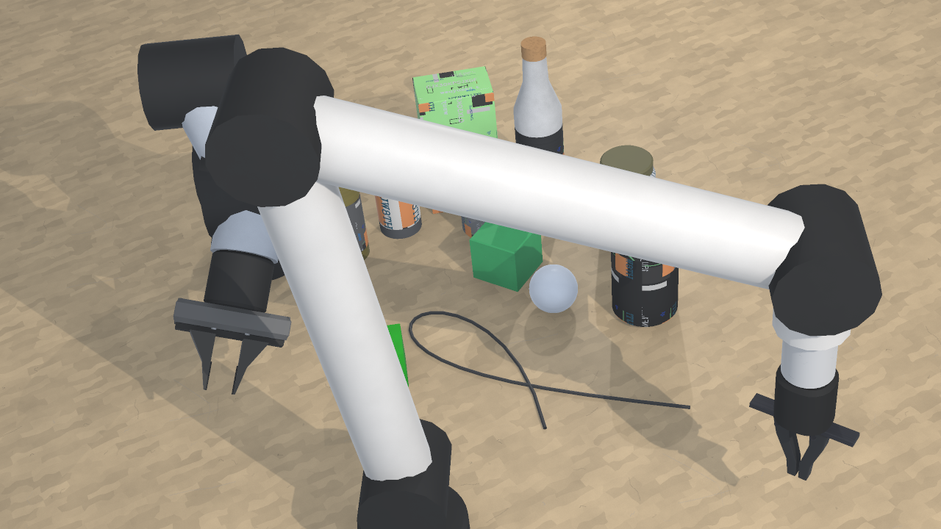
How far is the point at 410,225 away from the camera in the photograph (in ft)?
5.410

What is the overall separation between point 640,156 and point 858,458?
0.436m

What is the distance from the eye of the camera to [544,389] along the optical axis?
4.693ft

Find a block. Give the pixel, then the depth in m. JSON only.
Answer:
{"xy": [505, 255], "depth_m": 1.530}

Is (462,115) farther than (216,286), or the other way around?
(462,115)

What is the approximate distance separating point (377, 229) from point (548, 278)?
285mm

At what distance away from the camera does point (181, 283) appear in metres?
1.628

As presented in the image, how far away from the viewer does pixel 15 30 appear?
2170 mm

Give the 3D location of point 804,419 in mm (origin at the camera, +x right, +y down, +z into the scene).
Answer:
(287, 133, 1117)

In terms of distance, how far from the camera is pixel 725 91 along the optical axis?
6.066ft

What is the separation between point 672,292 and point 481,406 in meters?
0.254

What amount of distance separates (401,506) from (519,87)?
2.865 ft

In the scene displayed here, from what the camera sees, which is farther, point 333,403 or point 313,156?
point 333,403

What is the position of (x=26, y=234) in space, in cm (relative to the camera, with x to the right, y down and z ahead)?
(-59.2, -4.1, 173.5)

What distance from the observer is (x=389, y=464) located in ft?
3.835

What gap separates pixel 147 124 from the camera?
1.914m

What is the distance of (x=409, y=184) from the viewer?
0.963 meters

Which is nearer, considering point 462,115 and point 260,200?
point 260,200
